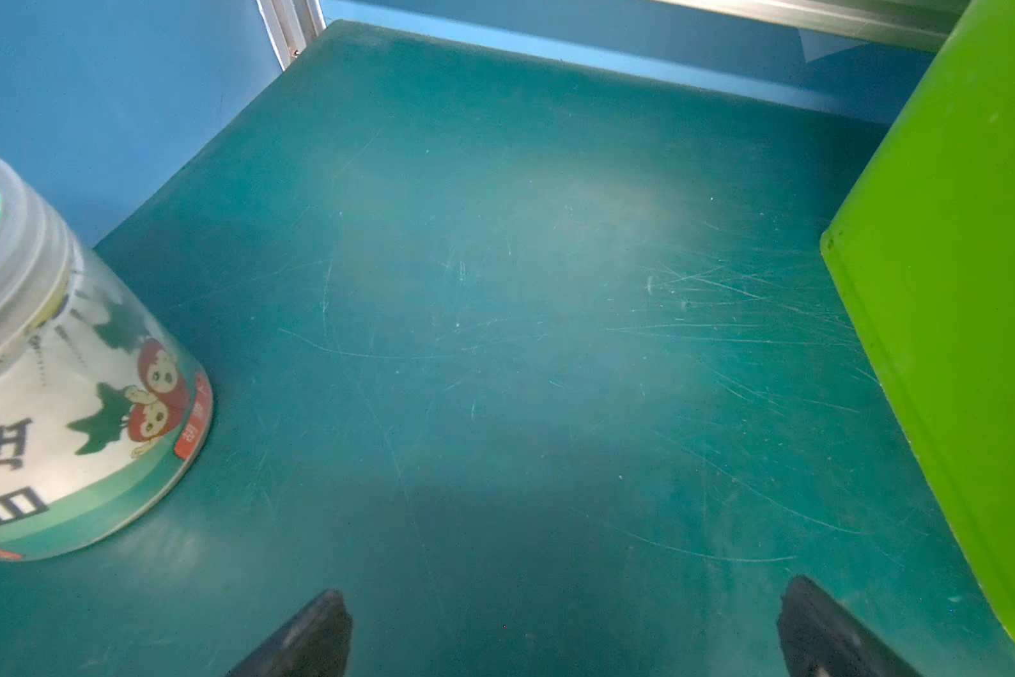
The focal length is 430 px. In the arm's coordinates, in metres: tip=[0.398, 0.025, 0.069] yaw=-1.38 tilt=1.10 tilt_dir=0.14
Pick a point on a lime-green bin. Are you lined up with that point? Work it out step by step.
Lime-green bin: pixel (1005, 233)
Going straight down, the gripper lands at: (538, 633)
Offset right in the picture: about 0.155 m
Offset up in the picture: about 0.106 m
Picture right, in the arm's axes = (cos(yaw), sin(yaw)) = (cos(-1.38), sin(-1.38)) = (0.190, -0.982)
Picture up, in the arm's axes = (-sin(yaw), cos(yaw)) = (0.982, 0.190)
Move = offset right * picture right + offset up * picture up = 0.155 * (0.190, -0.982) + 0.106 * (0.982, 0.190) = (0.134, -0.132) m
Goal = tip + move = (0.398, 0.025) + (0.134, -0.132) = (0.532, -0.107) m
Length of the move = sqrt(0.134^2 + (-0.132)^2) = 0.188 m
Lined up (within 0.02 m)? 0.188 >= 0.02, so no
